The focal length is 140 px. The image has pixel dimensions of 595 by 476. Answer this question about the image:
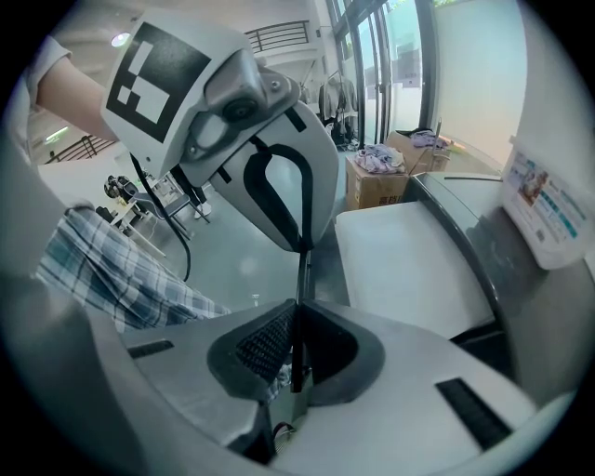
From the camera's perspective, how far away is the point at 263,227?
0.380ft

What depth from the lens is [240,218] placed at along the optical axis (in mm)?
1662

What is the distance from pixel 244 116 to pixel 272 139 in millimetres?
22

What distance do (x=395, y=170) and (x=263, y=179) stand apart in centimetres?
105.1

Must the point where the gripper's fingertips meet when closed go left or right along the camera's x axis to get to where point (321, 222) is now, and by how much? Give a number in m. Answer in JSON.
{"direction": "right", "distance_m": 0.023}

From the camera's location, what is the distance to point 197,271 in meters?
1.29

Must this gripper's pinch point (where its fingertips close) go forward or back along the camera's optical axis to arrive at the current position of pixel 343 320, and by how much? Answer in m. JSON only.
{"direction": "back", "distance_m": 0.035}

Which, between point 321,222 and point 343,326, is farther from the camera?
point 321,222

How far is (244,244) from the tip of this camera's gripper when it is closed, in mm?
1421

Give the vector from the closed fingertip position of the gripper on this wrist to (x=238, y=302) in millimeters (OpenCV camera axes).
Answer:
(-512, 522, 931)

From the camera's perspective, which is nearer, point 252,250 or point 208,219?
point 252,250

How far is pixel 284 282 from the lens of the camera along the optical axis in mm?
1098

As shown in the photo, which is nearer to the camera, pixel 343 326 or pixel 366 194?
pixel 343 326

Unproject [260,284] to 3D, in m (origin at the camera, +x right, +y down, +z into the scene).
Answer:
(-0.338, 0.426, 1.117)

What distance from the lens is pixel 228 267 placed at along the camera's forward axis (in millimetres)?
1263

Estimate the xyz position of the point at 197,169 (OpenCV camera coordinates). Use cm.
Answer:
(-7.8, -4.8, 8.6)

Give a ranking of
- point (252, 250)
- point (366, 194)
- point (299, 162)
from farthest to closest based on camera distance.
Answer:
point (252, 250), point (366, 194), point (299, 162)

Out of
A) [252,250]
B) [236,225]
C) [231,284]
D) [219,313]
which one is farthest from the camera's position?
[236,225]

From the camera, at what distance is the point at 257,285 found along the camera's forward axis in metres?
1.11

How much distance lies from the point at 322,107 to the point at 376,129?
1308 mm

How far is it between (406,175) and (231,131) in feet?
3.76

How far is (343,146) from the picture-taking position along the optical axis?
2.57m

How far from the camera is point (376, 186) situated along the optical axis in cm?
91.2

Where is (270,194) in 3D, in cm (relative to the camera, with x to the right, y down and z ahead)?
(-2.6, -3.3, 11.5)

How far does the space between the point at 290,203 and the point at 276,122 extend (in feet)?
5.52

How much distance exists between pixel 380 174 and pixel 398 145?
16.00 inches

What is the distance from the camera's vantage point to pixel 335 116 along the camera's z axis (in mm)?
2196
